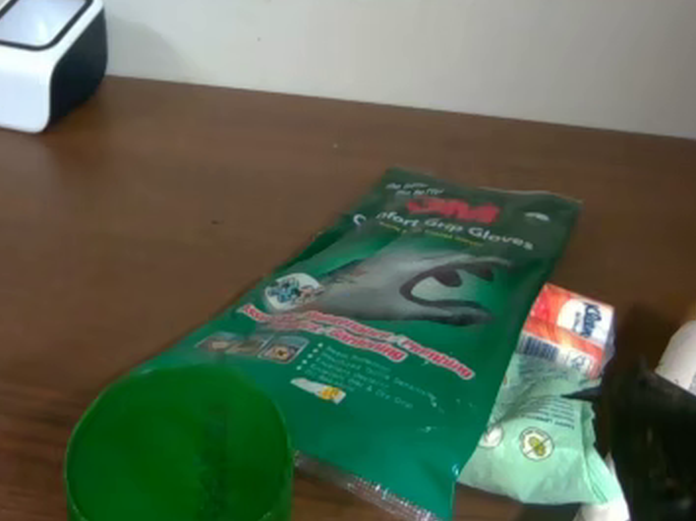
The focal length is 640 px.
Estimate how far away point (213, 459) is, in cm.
18.6
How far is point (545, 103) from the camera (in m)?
0.60
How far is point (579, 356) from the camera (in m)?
0.31
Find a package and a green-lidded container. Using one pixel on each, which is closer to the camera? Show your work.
Package: pixel (372, 335), depth ≈ 28.0 cm
Green-lidded container: pixel (179, 445), depth ≈ 18.8 cm
Comparison: 18.8 < 28.0
Closer: green-lidded container
